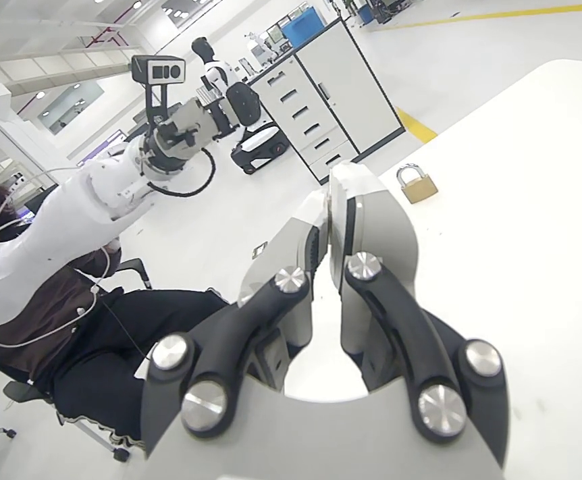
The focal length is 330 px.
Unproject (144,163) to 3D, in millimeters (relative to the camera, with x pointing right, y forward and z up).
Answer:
(-212, 463, 112)

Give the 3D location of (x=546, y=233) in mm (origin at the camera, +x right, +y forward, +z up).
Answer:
(255, 303, 5)

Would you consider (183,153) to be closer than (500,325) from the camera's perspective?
No

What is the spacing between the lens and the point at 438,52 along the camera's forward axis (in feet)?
9.573

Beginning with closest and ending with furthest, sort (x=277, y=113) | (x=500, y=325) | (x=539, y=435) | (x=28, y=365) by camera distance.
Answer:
(x=539, y=435)
(x=500, y=325)
(x=28, y=365)
(x=277, y=113)

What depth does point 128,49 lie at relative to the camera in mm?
5612

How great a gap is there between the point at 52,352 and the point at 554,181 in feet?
4.831

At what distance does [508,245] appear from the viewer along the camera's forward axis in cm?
32.4

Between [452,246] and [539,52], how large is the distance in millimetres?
2342

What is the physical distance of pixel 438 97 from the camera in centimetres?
228.7

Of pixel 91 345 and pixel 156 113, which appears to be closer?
pixel 156 113

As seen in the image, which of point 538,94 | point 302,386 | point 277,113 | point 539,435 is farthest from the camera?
point 277,113

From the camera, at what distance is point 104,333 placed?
1.242 metres

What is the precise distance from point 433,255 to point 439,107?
221.4cm

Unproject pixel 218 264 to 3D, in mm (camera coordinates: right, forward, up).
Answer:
(-557, 2618, -175)

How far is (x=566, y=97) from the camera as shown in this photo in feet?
1.287

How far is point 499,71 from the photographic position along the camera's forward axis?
1.945m

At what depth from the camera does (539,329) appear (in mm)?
258

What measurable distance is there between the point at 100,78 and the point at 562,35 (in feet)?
22.273

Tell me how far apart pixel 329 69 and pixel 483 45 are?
152.0 cm

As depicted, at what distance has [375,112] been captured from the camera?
2.220 m

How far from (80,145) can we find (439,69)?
20.740ft

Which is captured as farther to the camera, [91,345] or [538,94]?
[91,345]
